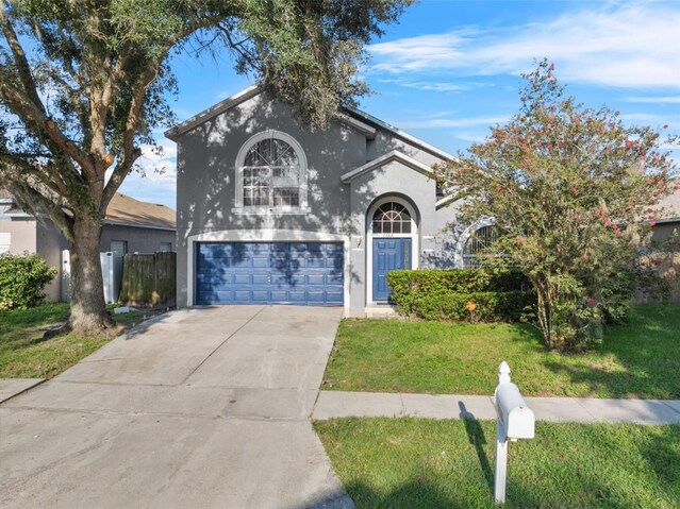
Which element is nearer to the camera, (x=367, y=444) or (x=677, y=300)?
(x=367, y=444)

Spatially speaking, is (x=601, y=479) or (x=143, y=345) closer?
(x=601, y=479)

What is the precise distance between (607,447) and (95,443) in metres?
5.42

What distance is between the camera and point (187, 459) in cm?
445

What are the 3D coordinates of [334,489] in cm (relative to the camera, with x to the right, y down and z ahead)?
(-5, 206, 390)

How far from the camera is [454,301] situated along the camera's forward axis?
1098cm

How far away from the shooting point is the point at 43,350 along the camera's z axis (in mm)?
8556

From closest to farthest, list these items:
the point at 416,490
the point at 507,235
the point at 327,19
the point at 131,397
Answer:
the point at 416,490
the point at 131,397
the point at 507,235
the point at 327,19

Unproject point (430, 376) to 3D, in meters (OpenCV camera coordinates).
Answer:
(1.41, 1.91, 6.95)

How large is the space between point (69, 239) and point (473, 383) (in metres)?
8.48

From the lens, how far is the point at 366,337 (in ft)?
31.7

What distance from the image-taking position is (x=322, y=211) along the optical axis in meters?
13.7

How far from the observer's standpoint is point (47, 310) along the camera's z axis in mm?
12694

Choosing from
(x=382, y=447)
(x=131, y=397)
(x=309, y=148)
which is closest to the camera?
(x=382, y=447)

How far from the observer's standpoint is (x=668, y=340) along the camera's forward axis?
8.93 metres

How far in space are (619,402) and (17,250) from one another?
1673 cm

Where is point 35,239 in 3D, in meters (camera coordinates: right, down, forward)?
(-9.92, -0.49, 14.52)

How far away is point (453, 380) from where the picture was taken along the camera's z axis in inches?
266

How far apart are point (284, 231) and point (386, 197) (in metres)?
3.32

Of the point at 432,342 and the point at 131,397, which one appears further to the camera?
the point at 432,342

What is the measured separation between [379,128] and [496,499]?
42.5 ft

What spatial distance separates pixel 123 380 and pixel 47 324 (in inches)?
214

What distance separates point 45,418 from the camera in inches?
220
